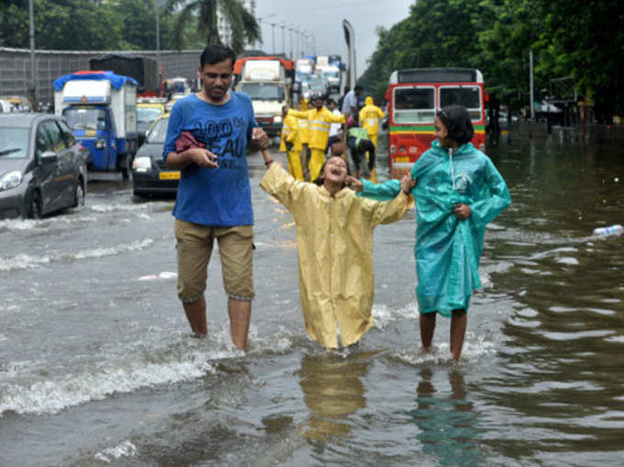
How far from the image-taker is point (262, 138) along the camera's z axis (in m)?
6.09

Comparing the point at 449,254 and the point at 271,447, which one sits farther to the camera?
the point at 449,254

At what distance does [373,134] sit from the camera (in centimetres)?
2469

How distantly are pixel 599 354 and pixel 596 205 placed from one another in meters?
9.59

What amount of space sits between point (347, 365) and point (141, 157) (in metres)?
13.3

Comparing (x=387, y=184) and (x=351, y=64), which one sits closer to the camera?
(x=387, y=184)

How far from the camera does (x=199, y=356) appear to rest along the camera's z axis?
6227mm

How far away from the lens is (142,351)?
21.1 ft

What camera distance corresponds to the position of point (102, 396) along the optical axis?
5.39 m

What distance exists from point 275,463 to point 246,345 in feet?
6.91

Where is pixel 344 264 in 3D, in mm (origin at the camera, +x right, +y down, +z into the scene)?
(199, 191, 6363)

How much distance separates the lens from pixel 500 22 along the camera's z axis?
5206 cm

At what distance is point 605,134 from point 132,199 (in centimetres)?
2910

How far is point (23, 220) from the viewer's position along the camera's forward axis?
13.6m

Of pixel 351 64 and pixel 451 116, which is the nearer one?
pixel 451 116

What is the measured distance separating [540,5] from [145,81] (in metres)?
16.8

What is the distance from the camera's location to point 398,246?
11.7 meters

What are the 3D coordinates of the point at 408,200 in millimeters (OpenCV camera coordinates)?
(577, -197, 6211)

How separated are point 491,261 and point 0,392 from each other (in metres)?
6.24

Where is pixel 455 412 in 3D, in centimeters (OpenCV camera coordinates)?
(71, 89, 518)

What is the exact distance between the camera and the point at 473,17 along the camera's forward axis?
60.0m

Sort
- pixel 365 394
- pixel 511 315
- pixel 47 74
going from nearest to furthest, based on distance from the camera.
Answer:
1. pixel 365 394
2. pixel 511 315
3. pixel 47 74

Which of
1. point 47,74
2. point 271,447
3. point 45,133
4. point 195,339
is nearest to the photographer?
point 271,447
